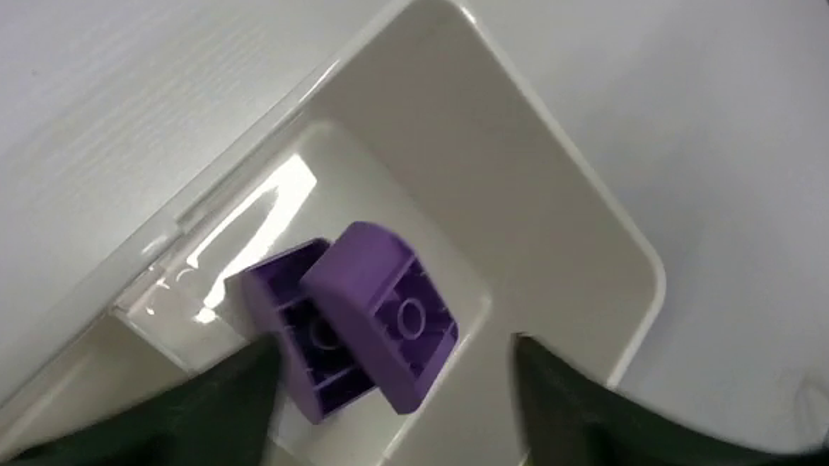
how far sideways is the purple brick from the tool tip
left: 0.8 centimeters
How big is the gap between the gripper tips and the tray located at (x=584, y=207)?
A. 9.6 centimeters
B. 18.9 centimeters
A.
Give the along-axis distance from the fingertip plane to the purple brick.
A. 2.0 centimeters
B. 4.3 centimeters
A.
